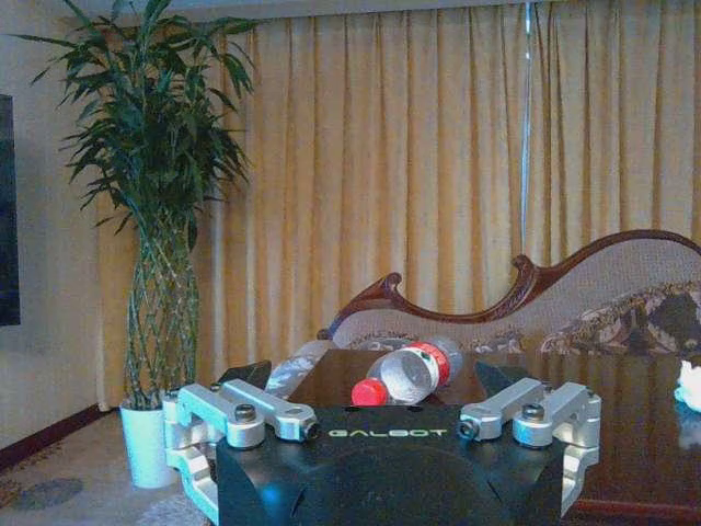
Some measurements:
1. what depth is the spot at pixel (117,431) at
234.4 centimeters
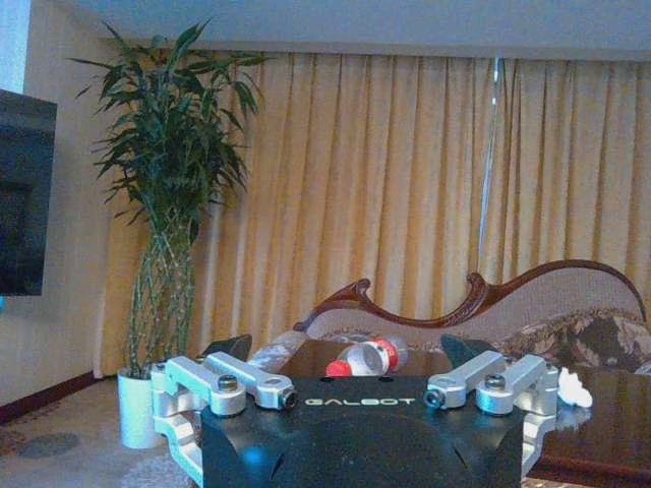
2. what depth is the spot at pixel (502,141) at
251.2 centimeters
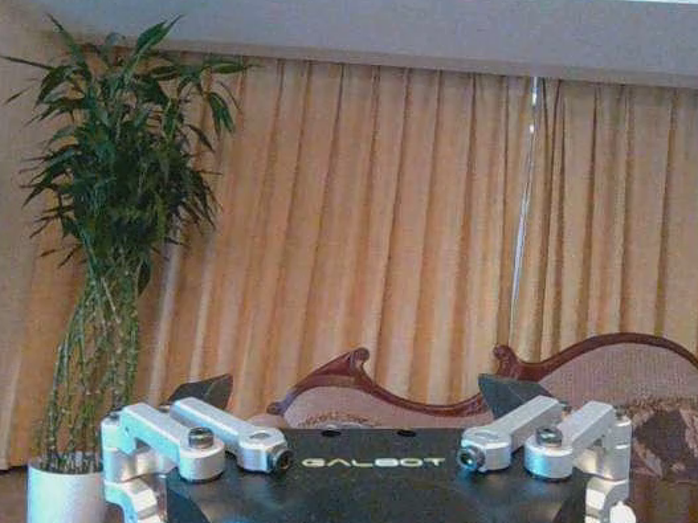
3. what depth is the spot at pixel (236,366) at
257.5 centimeters
